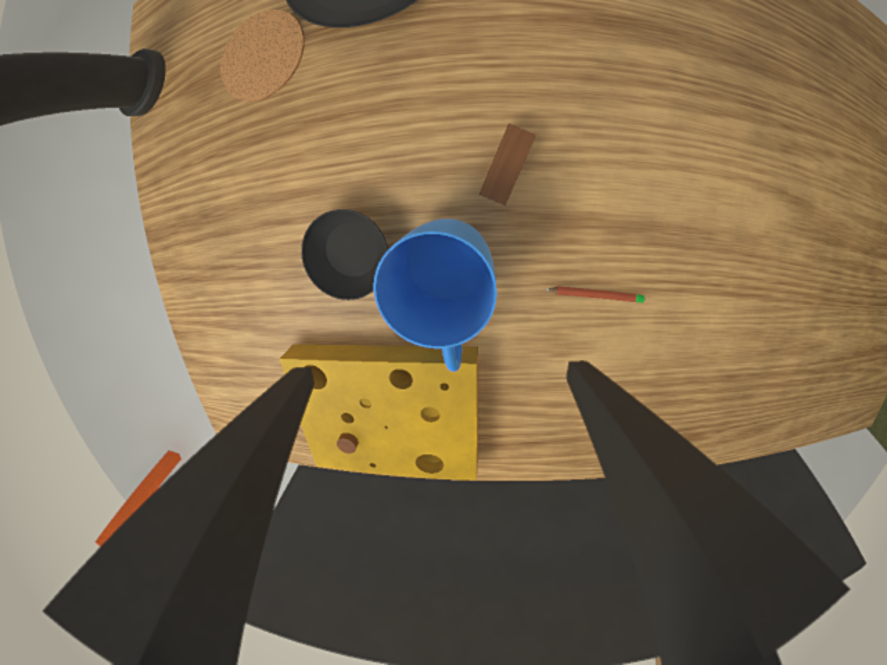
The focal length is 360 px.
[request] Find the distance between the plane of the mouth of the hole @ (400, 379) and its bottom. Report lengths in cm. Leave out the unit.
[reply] 3.1
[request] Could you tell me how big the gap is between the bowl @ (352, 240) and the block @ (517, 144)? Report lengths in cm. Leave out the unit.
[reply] 9.0
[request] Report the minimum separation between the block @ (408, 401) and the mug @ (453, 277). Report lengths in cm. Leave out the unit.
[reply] 1.0
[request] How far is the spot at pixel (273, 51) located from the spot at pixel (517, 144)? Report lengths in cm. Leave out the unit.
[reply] 25.7
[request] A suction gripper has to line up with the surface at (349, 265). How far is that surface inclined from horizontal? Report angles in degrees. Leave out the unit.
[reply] 0
